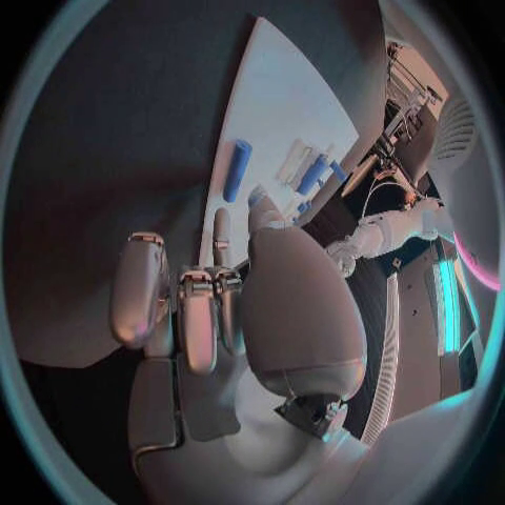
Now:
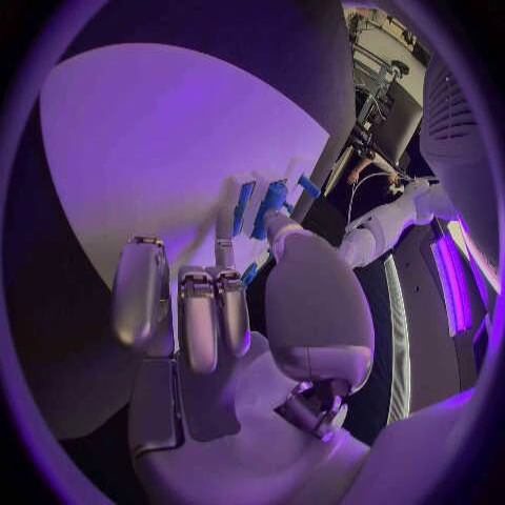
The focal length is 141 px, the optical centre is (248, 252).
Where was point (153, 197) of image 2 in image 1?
[265, 124]
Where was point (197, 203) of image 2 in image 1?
[279, 144]
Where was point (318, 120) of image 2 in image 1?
[353, 121]
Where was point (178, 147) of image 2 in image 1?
[286, 104]
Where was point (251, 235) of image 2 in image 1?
[297, 187]
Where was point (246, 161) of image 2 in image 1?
[308, 132]
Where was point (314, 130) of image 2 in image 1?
[348, 128]
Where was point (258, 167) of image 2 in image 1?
[312, 139]
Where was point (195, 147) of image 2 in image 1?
[292, 109]
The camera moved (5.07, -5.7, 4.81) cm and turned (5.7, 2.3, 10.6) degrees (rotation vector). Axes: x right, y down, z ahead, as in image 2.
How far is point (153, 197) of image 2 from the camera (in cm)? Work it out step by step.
Same point in image 1: (265, 124)
Lens distortion: too large to triangulate
Depth by eye ≈ 6.9 cm
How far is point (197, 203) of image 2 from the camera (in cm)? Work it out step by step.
Same point in image 1: (279, 144)
Lens distortion: too large to triangulate
Depth by eye ≈ 10.1 cm
